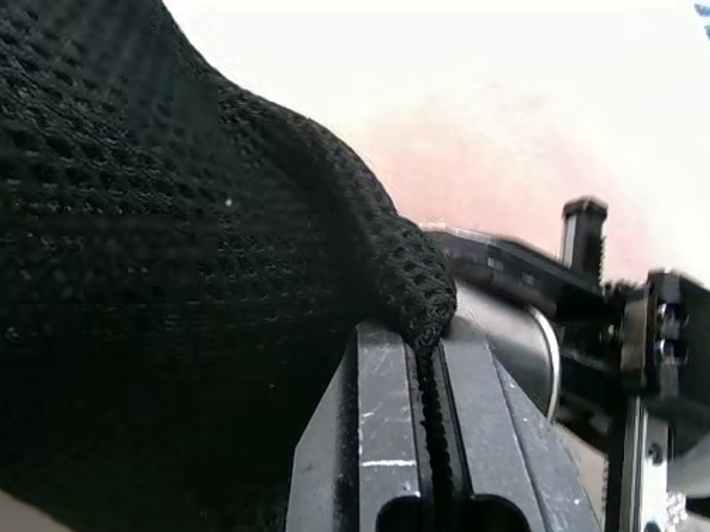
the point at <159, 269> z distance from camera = 0.09 metres
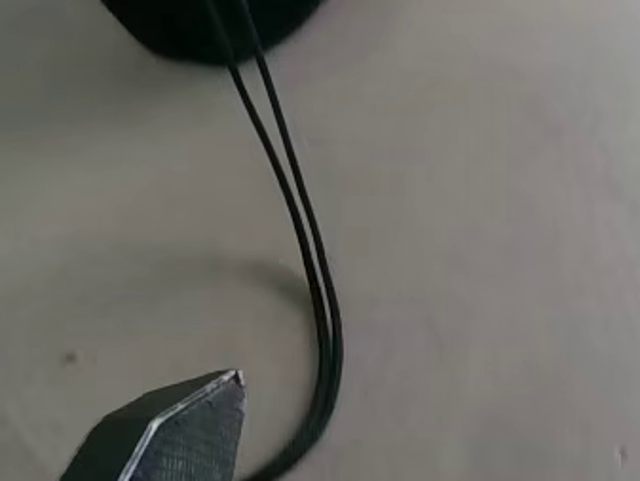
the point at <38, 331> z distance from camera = 0.18 metres
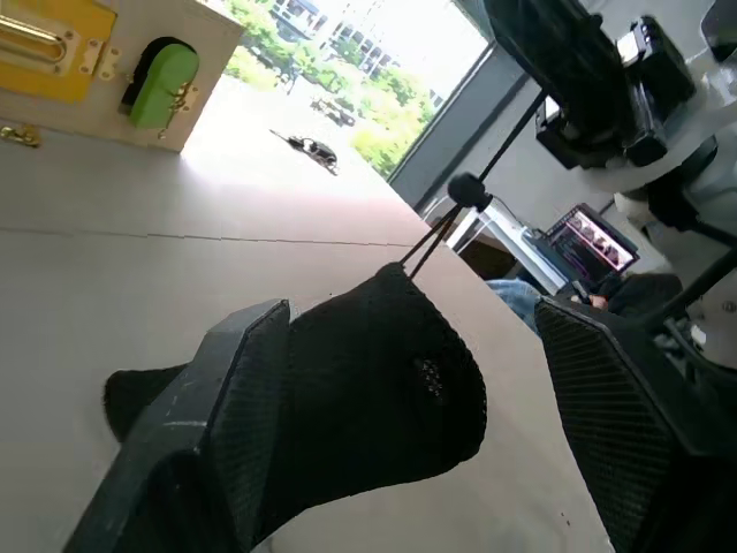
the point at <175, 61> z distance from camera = 0.31 metres
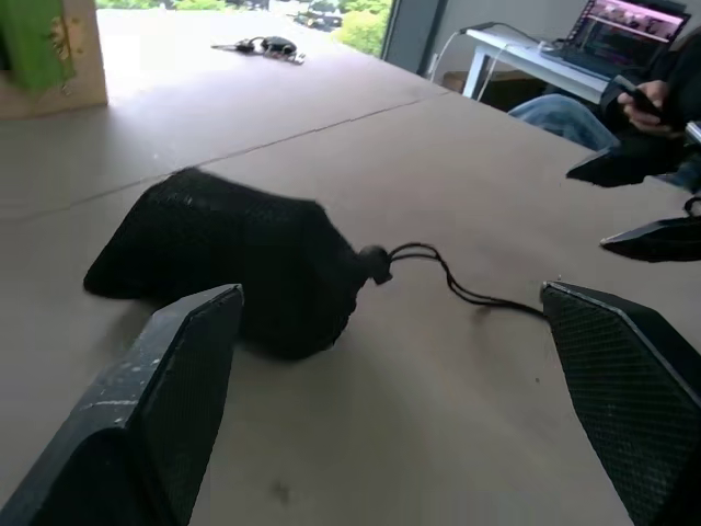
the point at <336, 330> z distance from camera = 0.20 metres
